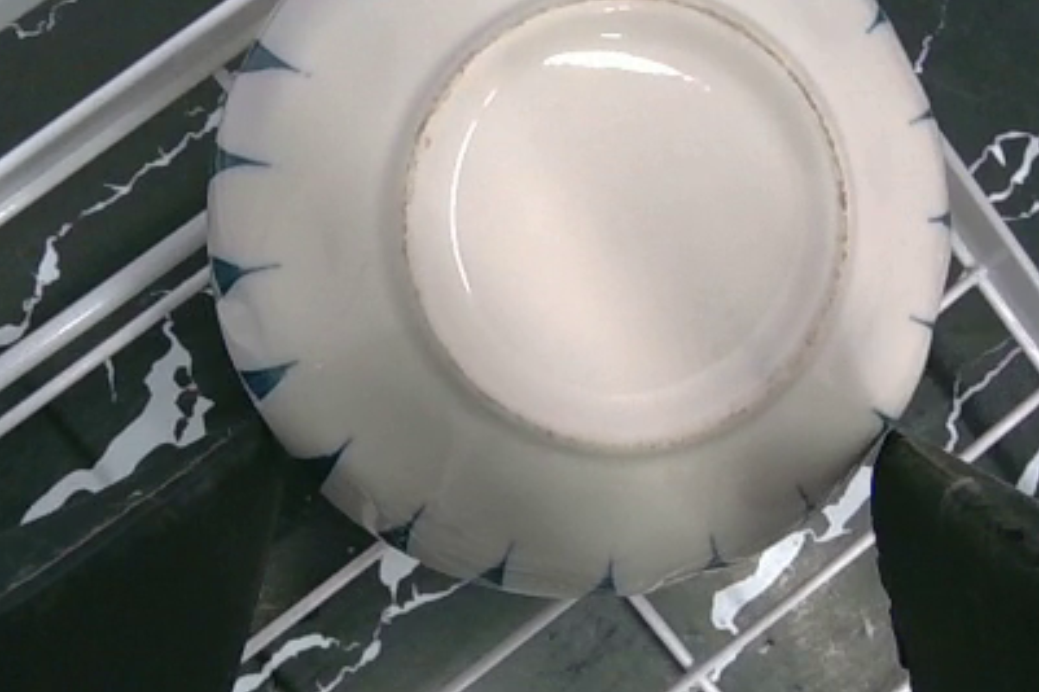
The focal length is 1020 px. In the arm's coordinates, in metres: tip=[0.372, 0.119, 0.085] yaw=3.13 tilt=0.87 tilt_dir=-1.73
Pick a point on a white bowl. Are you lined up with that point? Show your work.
White bowl: at (581, 182)
Spot straight below the gripper: (569, 455)
Offset right in the image ~ -0.002 m
Offset up in the image ~ 0.037 m
Image right, in the arm's axes = (cos(yaw), sin(yaw)) = (cos(3.13), sin(3.13)) = (-1.000, 0.012)
Image up, in the arm's axes = (-sin(yaw), cos(yaw)) = (-0.012, -1.000)
Move = offset right * image right + offset up * image up = -0.002 * (-1.000, 0.012) + 0.037 * (-0.012, -1.000) = (0.002, -0.037) m
Target = tip + move = (0.372, 0.119) + (0.002, -0.037) = (0.374, 0.082) m
Length of the move = sqrt(0.002**2 + (-0.037)**2) = 0.037 m
Lined up (within 0.02 m)? 0.037 >= 0.02, so no
